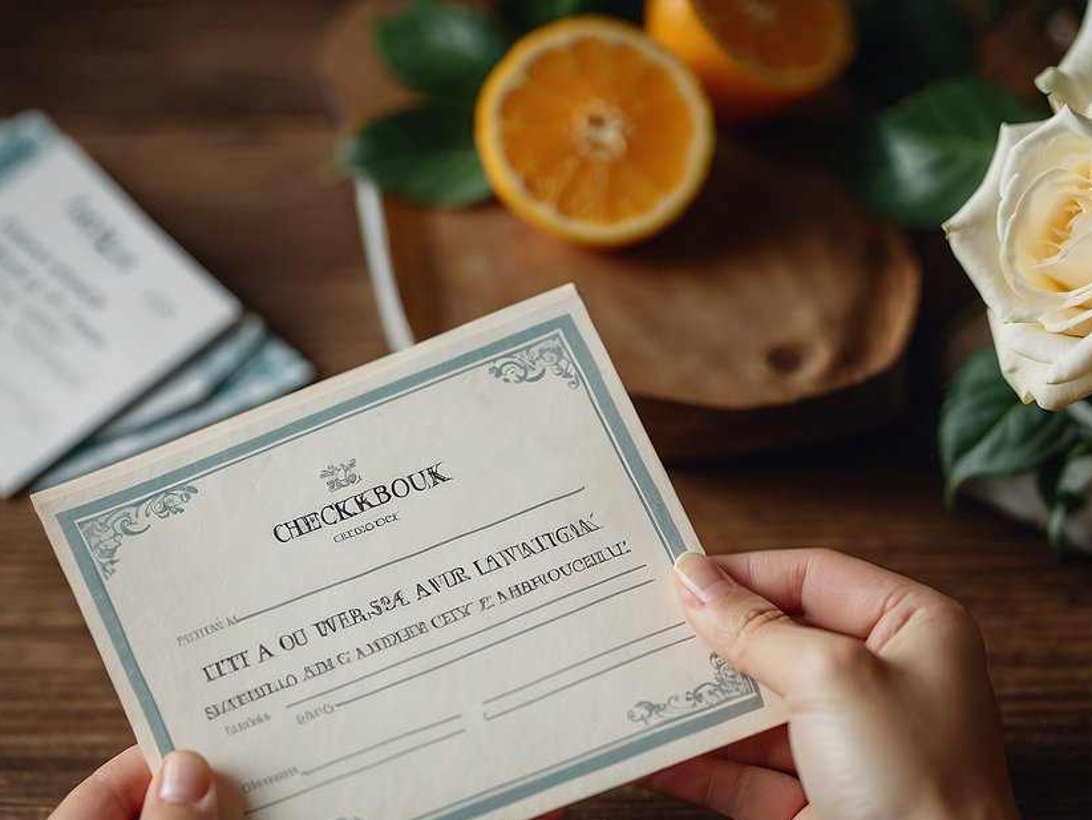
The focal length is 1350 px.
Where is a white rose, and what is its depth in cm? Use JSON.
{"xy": [1071, 247], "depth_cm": 35.0}
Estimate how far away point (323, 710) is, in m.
0.386
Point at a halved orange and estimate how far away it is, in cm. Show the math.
Location: (594, 133)
Endpoints: (485, 80), (702, 184)
Apparent size = √((702 − 485)² + (184 − 80)²) = 241 px
Actual size ≈ 8.6 cm
Depth = focal length × actual size / apparent size = 1350 × 8.6 / 241 = 48.2 cm
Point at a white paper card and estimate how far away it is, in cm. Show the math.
Location: (400, 605)
Endpoints: (110, 663), (696, 546)
Apparent size = √((696 − 110)² + (663 − 546)²) = 598 px
Actual size ≈ 17.4 cm
Depth = focal length × actual size / apparent size = 1350 × 17.4 / 598 = 39.3 cm
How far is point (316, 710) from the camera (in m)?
0.386
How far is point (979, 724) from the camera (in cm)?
37.5
